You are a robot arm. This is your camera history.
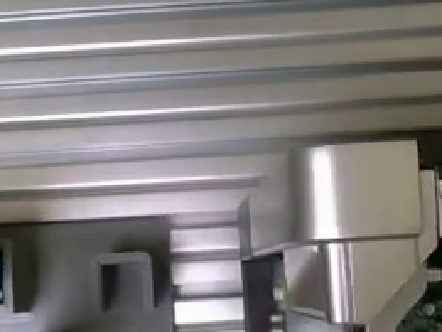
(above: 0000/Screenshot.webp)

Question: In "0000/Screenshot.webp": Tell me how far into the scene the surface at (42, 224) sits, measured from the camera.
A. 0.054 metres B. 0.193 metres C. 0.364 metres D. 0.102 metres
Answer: C

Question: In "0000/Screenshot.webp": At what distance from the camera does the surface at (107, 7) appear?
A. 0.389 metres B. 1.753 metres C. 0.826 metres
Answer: A

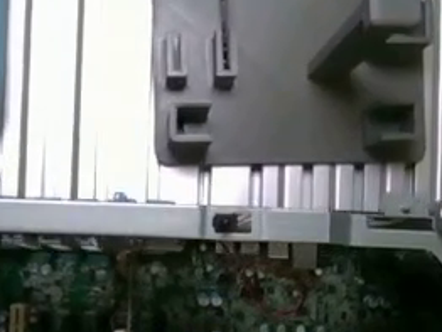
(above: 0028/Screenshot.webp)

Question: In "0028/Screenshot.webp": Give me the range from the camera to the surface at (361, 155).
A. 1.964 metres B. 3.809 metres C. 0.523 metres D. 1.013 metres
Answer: C

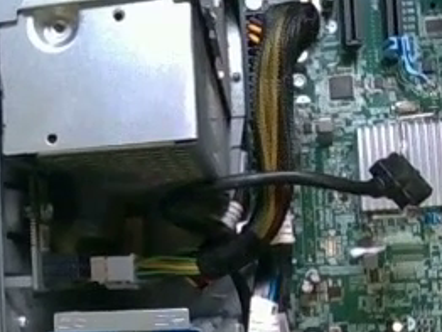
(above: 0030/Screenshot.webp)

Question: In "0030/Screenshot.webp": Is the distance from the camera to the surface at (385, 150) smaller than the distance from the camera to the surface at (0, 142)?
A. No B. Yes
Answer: A

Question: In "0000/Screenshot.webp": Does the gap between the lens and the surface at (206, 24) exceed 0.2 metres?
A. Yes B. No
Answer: A

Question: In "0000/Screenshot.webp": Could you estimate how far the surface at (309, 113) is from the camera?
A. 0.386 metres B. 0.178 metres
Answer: A

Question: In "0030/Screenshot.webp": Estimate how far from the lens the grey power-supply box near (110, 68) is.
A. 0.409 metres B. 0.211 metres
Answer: B

